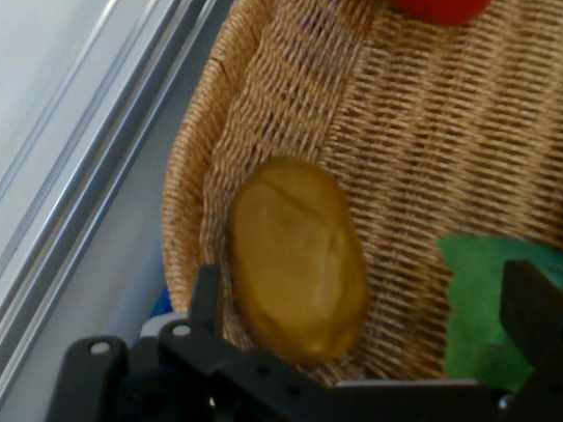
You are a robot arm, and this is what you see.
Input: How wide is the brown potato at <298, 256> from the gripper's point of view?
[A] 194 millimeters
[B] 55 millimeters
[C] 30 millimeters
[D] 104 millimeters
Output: [B]
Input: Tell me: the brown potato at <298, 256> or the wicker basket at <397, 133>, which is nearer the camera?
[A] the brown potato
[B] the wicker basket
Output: [A]
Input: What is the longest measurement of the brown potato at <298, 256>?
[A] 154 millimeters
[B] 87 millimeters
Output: [B]
